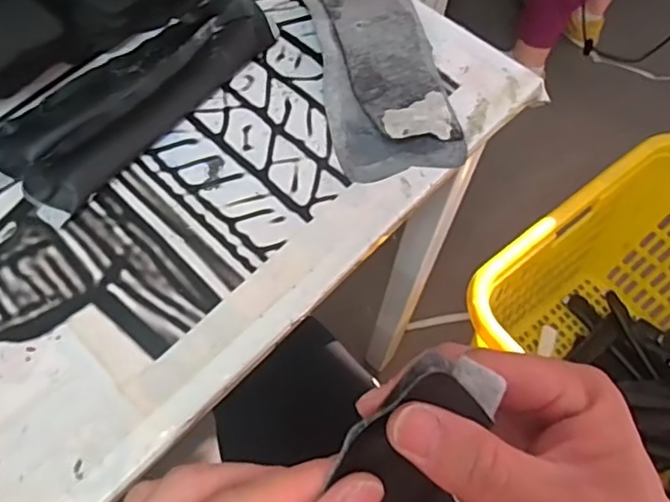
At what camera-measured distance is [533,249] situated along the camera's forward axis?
2.822 ft

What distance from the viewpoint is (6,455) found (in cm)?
33.7

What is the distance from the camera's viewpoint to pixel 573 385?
22.6 centimetres

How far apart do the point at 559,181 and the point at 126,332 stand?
52.68 inches

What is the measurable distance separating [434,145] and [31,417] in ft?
1.03

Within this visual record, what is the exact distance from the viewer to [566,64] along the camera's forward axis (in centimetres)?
153.5

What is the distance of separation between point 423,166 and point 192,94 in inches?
7.37

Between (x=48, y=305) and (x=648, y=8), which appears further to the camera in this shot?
(x=648, y=8)

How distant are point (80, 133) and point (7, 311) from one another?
13.1 cm

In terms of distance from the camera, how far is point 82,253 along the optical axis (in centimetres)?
39.5

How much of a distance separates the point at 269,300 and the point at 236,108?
165 millimetres

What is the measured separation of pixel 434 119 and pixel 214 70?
177mm

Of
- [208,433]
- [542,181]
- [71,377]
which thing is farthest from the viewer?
[542,181]

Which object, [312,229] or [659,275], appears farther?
[659,275]

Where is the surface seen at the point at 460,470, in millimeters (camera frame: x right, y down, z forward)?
(39, 67, 193)

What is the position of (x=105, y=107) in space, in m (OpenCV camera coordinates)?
(-0.170, -0.108, 0.436)

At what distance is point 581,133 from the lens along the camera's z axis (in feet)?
5.07

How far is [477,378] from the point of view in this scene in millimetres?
210

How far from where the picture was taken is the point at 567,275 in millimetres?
1264

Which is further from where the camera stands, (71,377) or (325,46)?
(325,46)

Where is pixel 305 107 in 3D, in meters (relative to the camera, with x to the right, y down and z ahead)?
(-0.023, -0.113, 0.461)

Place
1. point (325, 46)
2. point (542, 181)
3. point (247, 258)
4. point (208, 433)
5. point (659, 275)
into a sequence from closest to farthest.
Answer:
point (247, 258) < point (325, 46) < point (208, 433) < point (659, 275) < point (542, 181)

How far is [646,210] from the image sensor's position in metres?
1.10
